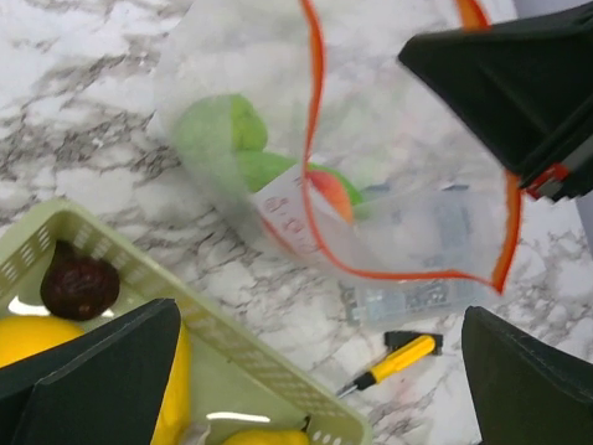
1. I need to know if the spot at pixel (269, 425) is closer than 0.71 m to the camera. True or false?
True
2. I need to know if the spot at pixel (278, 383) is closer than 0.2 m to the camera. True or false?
False
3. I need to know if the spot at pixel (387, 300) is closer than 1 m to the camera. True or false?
True
